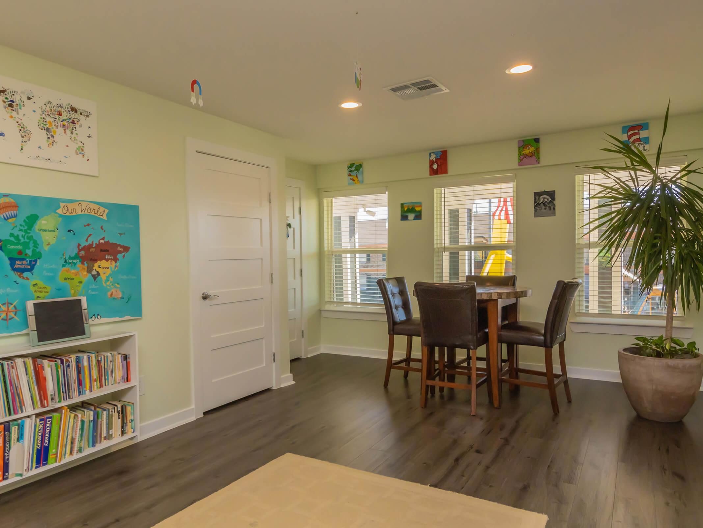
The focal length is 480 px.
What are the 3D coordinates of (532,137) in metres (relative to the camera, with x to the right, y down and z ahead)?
(1.75, -1.22, 4.71)

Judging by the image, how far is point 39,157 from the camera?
2.63 meters

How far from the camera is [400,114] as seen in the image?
12.8 ft

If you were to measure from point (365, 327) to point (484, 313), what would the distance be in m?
1.85

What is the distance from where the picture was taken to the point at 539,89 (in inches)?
132

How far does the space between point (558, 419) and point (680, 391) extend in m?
0.78

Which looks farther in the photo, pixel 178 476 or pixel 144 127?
pixel 144 127

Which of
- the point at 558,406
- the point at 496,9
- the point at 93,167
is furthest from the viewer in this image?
the point at 558,406

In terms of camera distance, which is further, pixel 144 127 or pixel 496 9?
pixel 144 127

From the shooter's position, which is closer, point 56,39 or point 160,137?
point 56,39

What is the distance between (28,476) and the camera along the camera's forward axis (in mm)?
2421

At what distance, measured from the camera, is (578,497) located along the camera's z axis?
7.73 ft

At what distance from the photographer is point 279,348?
4.43m

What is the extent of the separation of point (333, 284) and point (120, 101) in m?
3.48

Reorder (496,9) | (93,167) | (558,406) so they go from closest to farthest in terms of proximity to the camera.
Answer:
1. (496,9)
2. (93,167)
3. (558,406)

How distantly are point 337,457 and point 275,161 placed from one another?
2728mm

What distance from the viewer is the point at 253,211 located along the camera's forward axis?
4183 mm

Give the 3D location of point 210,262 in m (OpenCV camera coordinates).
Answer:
(-1.11, -0.01, 3.76)

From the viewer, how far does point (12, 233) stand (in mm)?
2490

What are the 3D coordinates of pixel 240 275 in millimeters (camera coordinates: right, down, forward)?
(-942, 93, 4040)

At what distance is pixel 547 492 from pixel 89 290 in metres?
2.77

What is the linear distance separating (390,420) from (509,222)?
250 cm

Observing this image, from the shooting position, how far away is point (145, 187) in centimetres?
324
